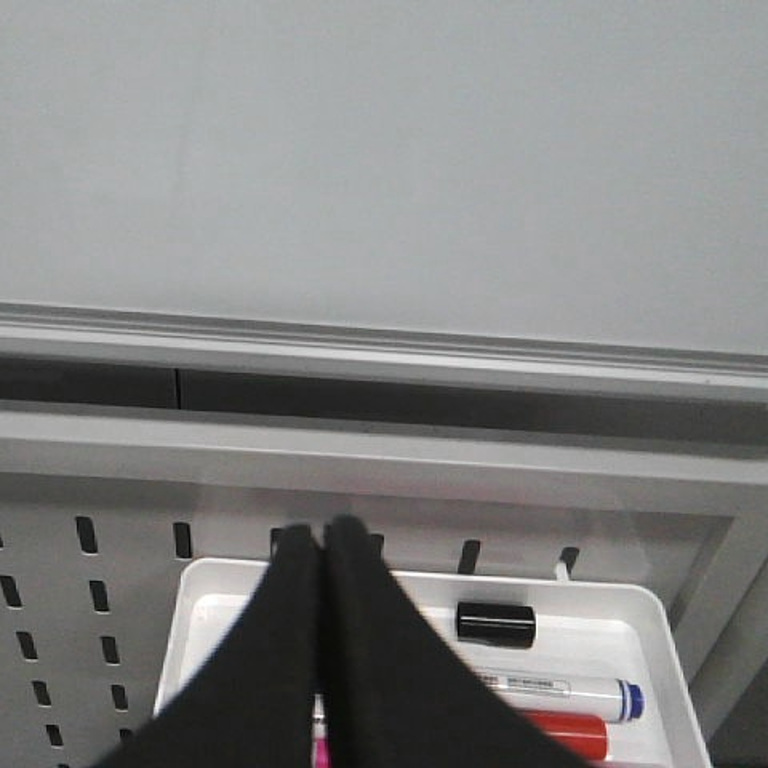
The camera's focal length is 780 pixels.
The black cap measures 1.7 centimeters across.
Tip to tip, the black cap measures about 3.3 centimeters.
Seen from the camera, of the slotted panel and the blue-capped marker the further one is the slotted panel.
